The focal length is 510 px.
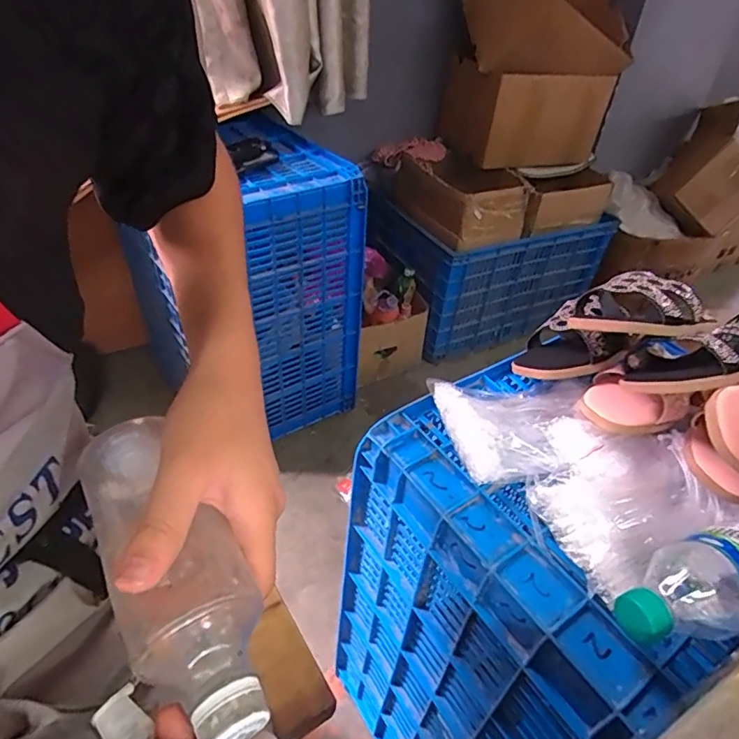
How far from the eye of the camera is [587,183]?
1.672 metres

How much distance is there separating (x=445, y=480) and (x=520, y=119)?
1358 millimetres

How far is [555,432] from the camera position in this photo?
49.7cm

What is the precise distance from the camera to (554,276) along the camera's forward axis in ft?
5.811

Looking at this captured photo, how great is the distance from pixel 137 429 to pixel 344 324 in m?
0.994

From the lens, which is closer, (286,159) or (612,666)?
(612,666)

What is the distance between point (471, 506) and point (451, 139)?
4.810ft

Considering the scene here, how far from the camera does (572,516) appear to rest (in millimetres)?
419

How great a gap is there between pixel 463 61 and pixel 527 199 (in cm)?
48.4

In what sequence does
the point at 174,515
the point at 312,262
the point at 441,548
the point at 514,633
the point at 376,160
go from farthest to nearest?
the point at 376,160 → the point at 312,262 → the point at 441,548 → the point at 514,633 → the point at 174,515

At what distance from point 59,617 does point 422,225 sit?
1411 millimetres

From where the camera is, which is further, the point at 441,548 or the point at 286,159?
the point at 286,159

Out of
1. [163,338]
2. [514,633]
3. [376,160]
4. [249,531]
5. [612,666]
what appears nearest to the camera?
[249,531]

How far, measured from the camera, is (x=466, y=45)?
1556mm

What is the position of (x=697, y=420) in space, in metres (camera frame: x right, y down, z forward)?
(0.303, 0.047, 0.476)

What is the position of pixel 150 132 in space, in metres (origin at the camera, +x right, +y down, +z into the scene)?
(-0.112, -0.121, 0.263)

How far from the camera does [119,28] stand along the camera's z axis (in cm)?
20.9

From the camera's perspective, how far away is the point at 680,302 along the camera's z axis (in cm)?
50.6

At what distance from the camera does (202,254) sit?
36.3cm

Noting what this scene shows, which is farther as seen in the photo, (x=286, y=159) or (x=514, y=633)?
(x=286, y=159)

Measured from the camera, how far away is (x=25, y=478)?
0.928 feet

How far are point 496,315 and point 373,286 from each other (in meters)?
0.429

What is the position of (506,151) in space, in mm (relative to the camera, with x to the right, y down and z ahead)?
(410, -653, 1538)
